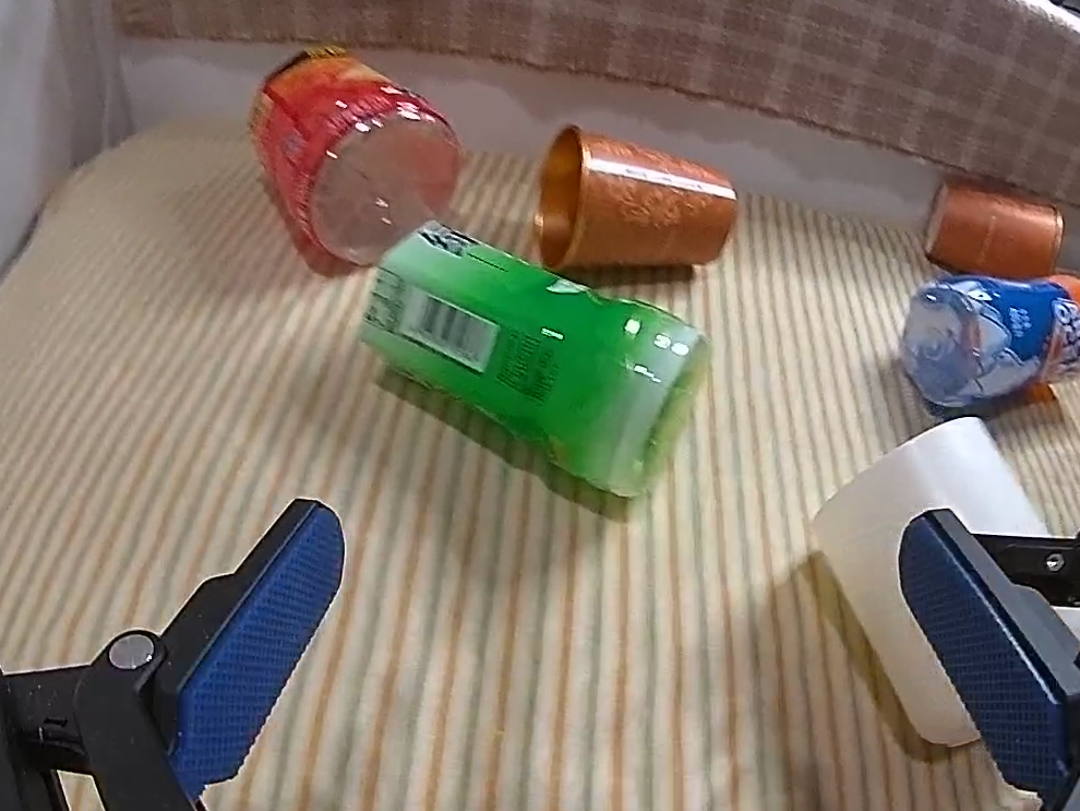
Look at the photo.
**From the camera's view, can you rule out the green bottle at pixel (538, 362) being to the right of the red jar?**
No.

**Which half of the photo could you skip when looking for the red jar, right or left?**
Right.

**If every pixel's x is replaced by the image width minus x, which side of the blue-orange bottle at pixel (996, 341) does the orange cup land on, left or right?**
Right.

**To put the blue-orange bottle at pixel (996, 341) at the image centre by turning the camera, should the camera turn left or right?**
Right.

